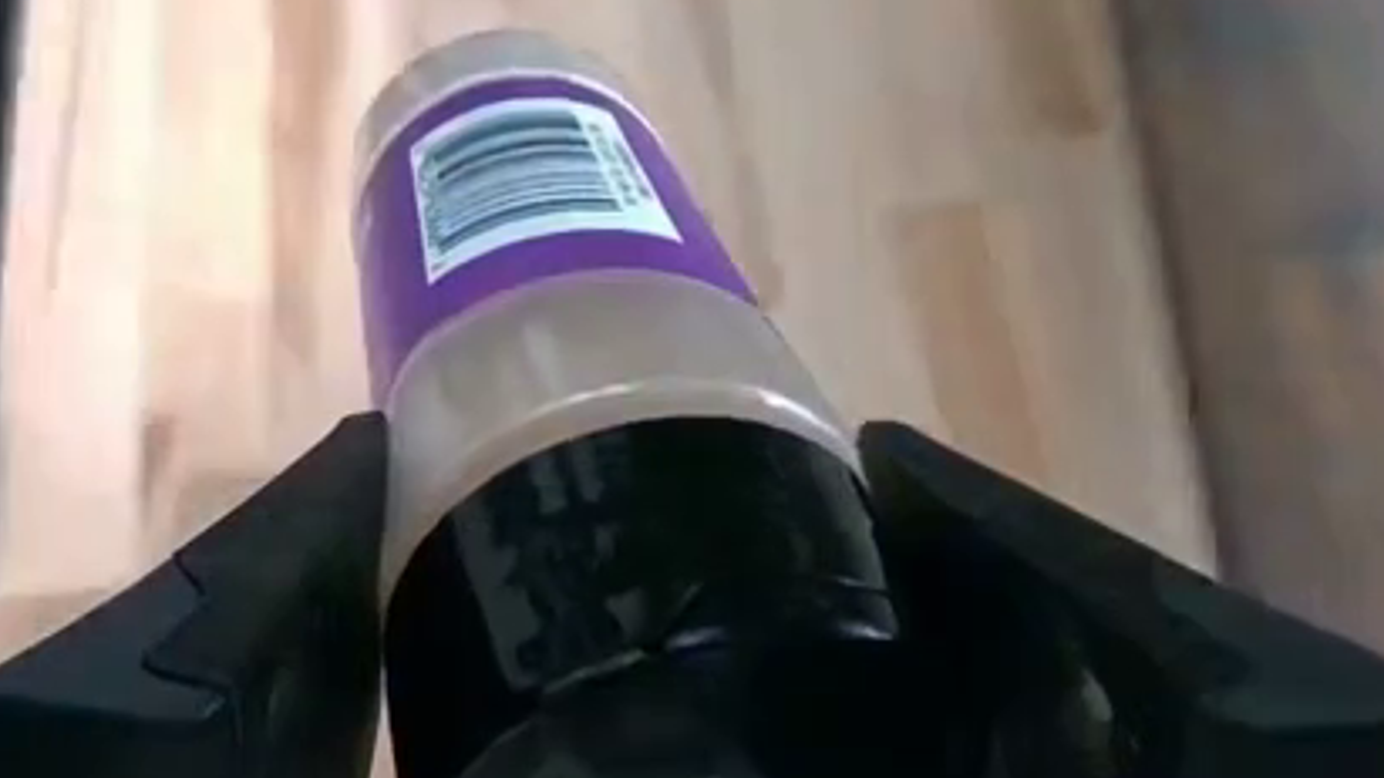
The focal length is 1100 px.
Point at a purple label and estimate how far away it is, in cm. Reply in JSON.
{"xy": [526, 190], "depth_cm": 11.4}
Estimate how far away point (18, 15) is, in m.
0.421
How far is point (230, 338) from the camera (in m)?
0.375
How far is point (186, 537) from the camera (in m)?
0.352
